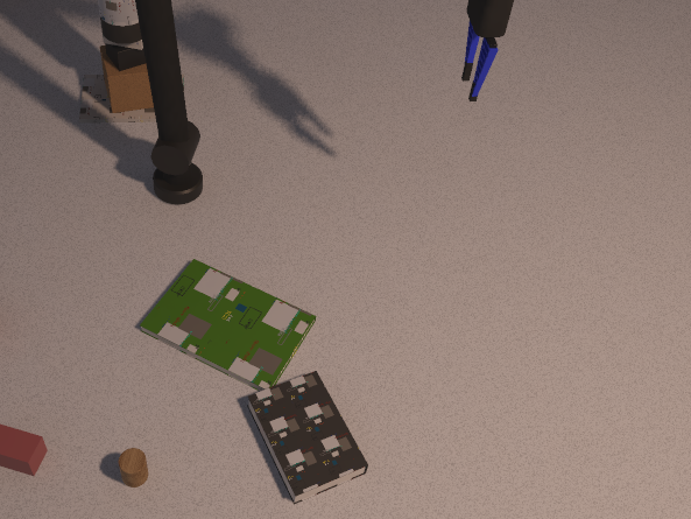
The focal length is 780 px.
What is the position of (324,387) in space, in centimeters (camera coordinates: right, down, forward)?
(-3.3, 19.8, 120.7)

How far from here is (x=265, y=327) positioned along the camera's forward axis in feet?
4.20

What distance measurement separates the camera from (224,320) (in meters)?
1.28

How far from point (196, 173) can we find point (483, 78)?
0.58 m

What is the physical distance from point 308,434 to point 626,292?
0.67 metres

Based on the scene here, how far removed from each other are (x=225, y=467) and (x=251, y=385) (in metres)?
0.14

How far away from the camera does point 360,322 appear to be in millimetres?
1331

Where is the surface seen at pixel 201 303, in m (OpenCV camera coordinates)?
(-0.242, 0.074, 1.293)

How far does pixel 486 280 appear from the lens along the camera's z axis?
4.675 feet

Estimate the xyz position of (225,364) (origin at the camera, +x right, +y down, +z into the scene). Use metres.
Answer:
(-0.190, 0.166, 1.225)

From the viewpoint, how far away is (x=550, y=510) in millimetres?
1161

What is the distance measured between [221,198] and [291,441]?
529mm

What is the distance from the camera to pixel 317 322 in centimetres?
131.9

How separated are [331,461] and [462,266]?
1.561 ft

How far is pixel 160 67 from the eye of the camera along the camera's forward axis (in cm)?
123.0

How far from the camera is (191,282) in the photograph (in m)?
1.32

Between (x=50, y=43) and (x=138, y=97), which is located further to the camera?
(x=50, y=43)

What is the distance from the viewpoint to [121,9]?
140.7cm

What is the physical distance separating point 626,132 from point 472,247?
0.53 m
